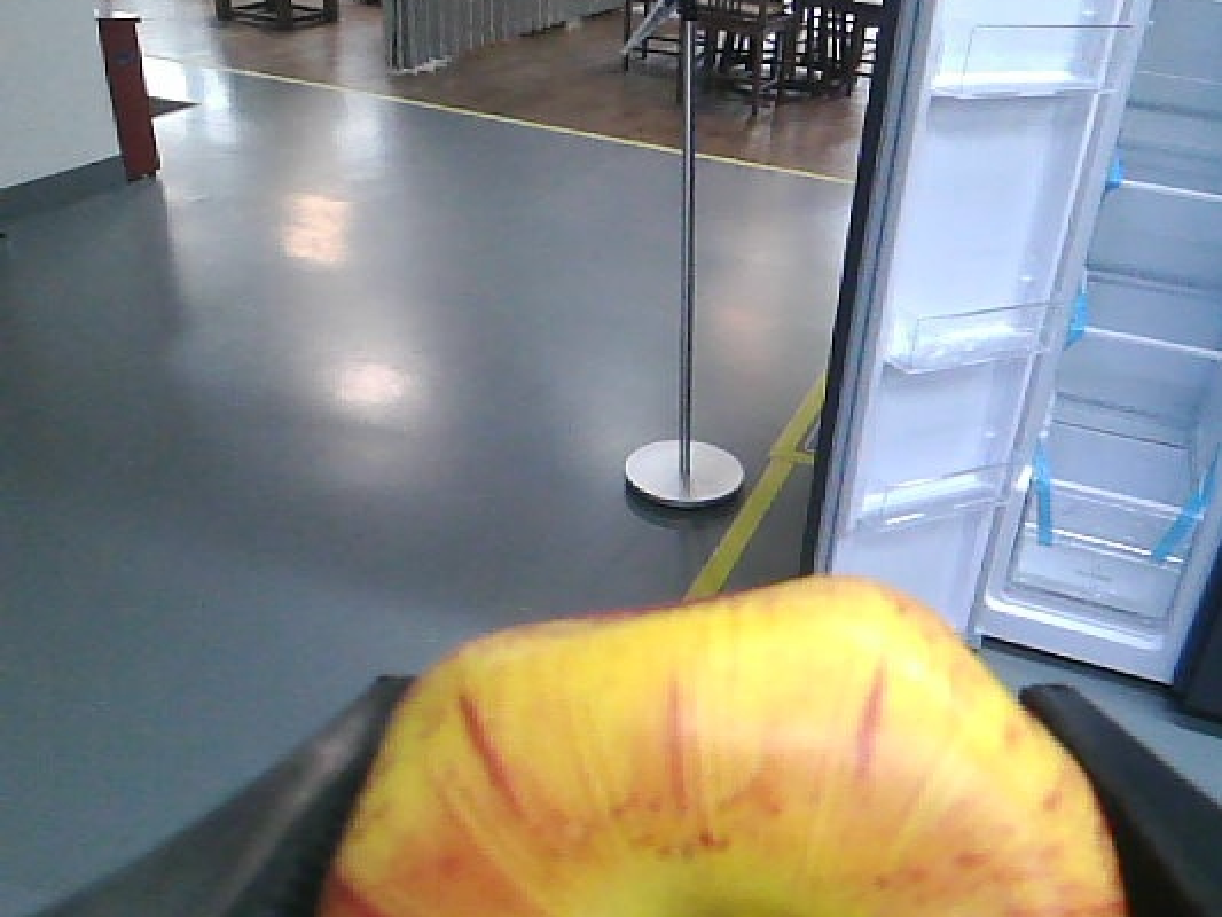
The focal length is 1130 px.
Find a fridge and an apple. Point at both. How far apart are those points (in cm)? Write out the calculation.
Fridge: pixel (1078, 239), depth ≈ 167.5 cm
Apple: pixel (762, 826), depth ≈ 8.4 cm
Difference in the image plane ≈ 63.9 cm
Depth difference = 167.5 - 8.4 = 159.1 cm
Straight-line distance = sqrt(difference in the image plane^2 + depth difference^2) = sqrt(63.9^2 + 159.1^2) = 171.5 cm
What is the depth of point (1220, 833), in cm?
8.9
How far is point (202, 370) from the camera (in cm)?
290.4
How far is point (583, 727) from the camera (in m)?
0.086
